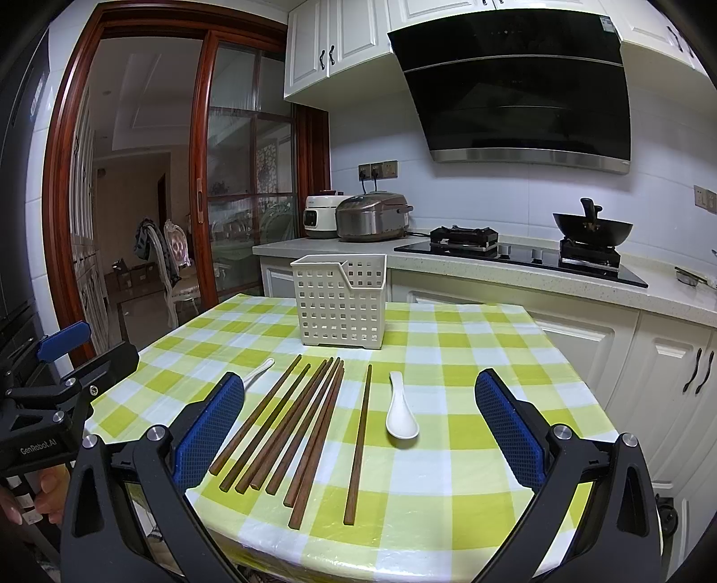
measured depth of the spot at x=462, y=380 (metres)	0.363
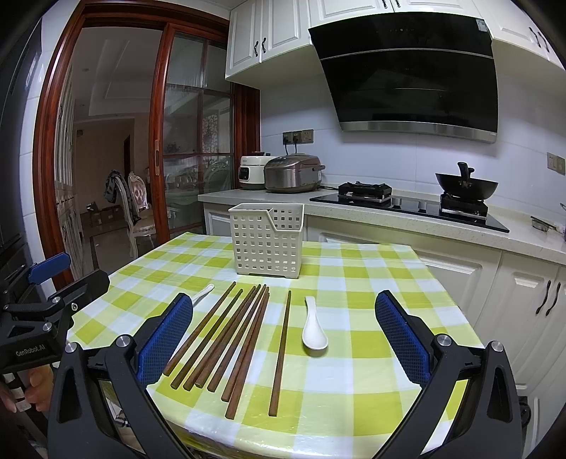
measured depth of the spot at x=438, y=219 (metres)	0.588
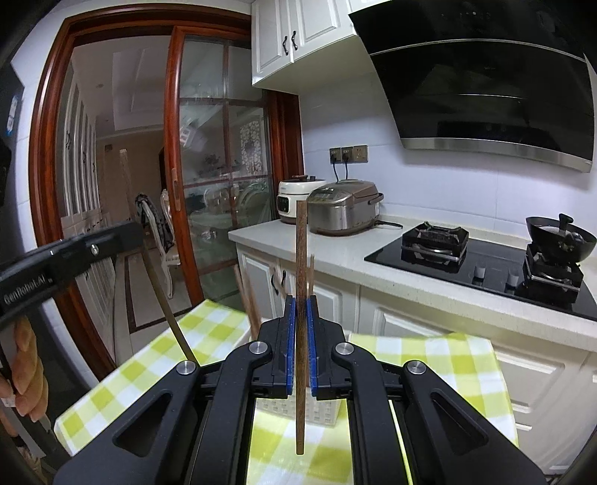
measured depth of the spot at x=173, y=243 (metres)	2.225
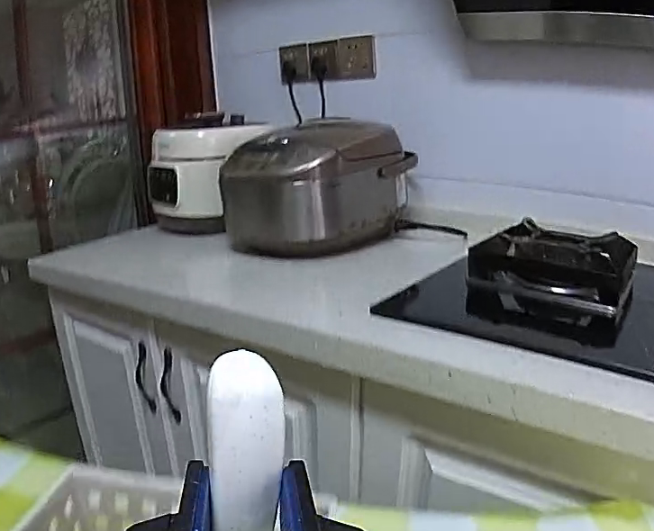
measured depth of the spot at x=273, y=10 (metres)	1.260
